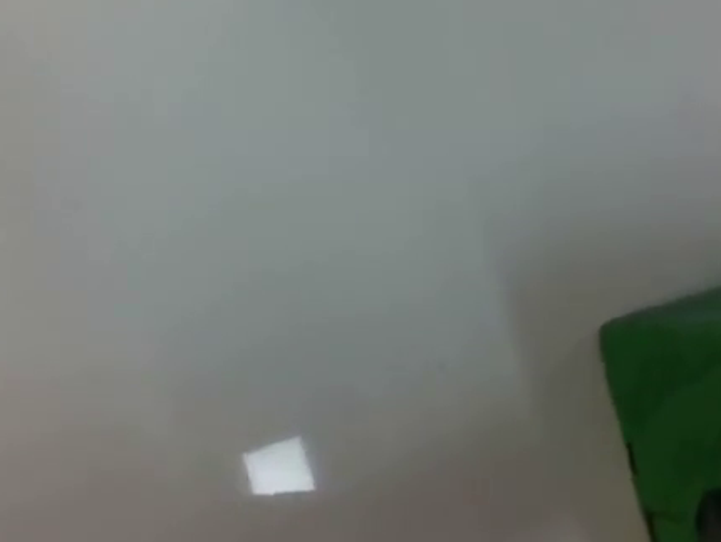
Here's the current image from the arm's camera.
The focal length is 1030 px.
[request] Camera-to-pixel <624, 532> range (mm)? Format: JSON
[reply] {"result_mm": 155}
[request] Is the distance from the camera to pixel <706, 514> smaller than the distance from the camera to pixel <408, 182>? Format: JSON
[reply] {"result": true}
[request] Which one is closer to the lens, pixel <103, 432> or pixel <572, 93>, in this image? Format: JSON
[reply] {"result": "pixel <103, 432>"}
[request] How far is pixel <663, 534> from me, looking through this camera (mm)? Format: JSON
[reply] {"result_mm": 148}
